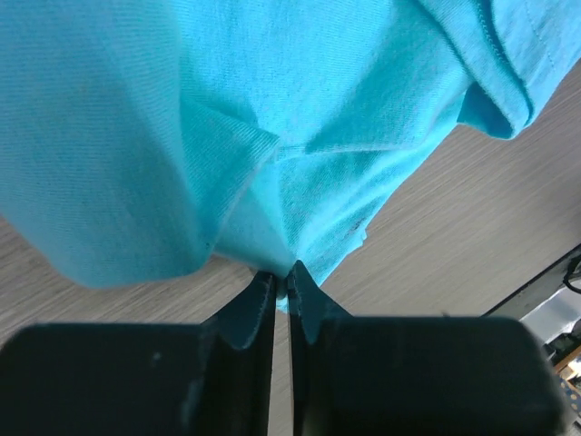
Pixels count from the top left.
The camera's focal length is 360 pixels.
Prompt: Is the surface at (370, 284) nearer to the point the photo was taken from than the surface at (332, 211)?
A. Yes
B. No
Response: B. No

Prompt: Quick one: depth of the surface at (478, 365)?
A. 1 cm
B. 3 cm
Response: B. 3 cm

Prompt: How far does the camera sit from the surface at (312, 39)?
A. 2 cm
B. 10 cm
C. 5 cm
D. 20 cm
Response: B. 10 cm

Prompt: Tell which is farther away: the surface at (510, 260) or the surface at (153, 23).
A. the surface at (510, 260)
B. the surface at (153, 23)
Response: A. the surface at (510, 260)

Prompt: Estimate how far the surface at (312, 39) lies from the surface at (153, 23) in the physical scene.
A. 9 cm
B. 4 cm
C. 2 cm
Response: B. 4 cm

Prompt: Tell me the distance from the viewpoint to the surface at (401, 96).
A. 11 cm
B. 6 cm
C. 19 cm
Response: A. 11 cm

